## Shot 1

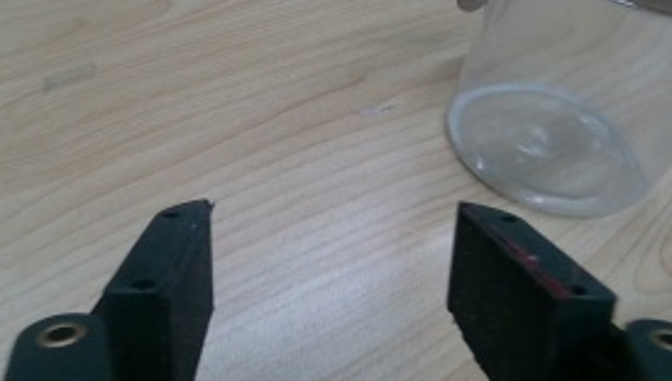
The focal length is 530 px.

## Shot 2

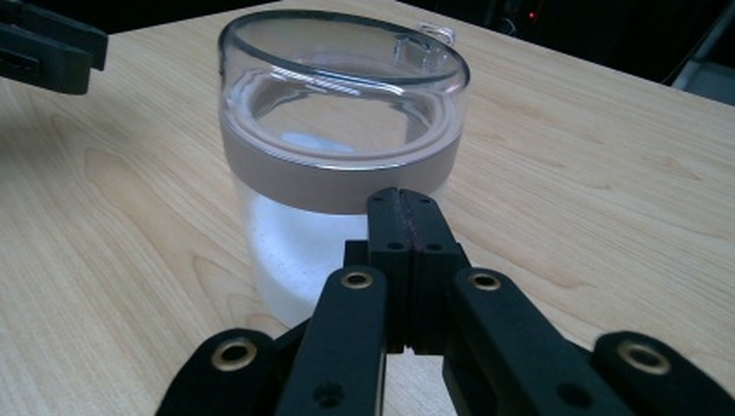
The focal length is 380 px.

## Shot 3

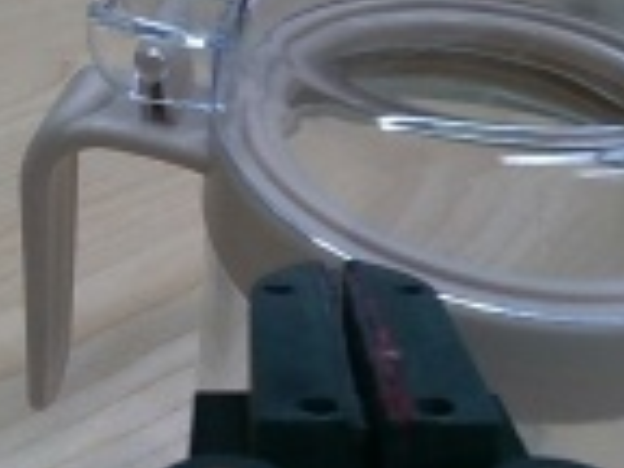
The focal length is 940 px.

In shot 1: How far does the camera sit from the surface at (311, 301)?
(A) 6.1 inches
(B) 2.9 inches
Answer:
(A)
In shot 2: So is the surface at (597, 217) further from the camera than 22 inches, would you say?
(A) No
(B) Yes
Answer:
(A)
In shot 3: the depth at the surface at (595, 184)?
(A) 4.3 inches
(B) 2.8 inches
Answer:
(A)
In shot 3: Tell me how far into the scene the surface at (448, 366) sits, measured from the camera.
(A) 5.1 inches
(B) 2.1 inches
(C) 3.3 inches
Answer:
(C)
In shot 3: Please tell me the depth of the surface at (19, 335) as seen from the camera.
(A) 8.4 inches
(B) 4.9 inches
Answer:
(A)
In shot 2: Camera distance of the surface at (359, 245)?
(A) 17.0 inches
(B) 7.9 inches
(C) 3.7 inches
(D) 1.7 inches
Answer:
(C)
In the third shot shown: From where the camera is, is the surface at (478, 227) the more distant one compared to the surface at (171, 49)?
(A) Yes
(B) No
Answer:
(B)
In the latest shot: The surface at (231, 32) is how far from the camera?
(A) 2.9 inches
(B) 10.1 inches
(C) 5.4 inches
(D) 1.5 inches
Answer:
(C)
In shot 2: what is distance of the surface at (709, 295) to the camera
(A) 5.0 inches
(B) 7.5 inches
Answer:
(B)
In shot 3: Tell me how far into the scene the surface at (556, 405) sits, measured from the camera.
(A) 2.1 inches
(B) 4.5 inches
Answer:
(B)
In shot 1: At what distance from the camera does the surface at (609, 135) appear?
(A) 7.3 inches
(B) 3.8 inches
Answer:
(A)
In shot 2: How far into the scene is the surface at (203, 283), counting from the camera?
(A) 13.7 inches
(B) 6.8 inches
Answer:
(B)
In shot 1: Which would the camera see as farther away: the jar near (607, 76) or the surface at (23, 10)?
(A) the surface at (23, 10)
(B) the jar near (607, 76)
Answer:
(A)
